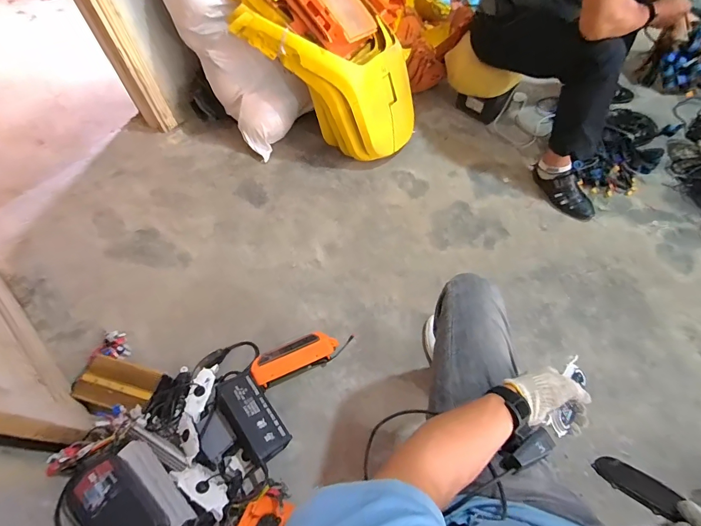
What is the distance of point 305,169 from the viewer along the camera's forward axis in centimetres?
143.8

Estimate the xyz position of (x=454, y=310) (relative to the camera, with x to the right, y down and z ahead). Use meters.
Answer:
(0.177, 0.081, 0.632)

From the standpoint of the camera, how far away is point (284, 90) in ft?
4.548

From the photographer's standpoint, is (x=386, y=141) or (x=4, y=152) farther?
(x=4, y=152)

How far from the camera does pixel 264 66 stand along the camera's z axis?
1322 mm

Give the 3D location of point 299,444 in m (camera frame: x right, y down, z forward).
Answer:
(-0.128, 0.456, 0.933)

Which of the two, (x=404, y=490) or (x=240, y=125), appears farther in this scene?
(x=240, y=125)

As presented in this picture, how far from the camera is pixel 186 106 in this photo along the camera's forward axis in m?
1.518

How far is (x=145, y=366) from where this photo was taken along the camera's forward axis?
1021mm

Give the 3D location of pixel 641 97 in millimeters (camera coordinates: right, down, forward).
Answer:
(1261, -718, 1609)

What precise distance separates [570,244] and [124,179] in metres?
1.635

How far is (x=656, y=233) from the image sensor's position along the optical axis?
1255 mm

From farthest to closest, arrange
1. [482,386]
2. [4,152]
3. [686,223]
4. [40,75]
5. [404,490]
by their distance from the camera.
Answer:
[40,75] → [4,152] → [686,223] → [482,386] → [404,490]

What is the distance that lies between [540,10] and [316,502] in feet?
4.590

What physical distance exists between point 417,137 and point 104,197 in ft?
3.961

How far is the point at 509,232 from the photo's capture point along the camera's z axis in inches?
50.94

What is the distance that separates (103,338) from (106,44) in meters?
1.015

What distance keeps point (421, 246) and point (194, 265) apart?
2.496 ft

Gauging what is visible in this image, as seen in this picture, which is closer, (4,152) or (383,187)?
(383,187)

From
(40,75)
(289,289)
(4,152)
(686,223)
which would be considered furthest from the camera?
(40,75)

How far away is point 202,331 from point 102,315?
13.61 inches

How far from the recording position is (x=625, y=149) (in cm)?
140.0

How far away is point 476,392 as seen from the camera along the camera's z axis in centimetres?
55.2
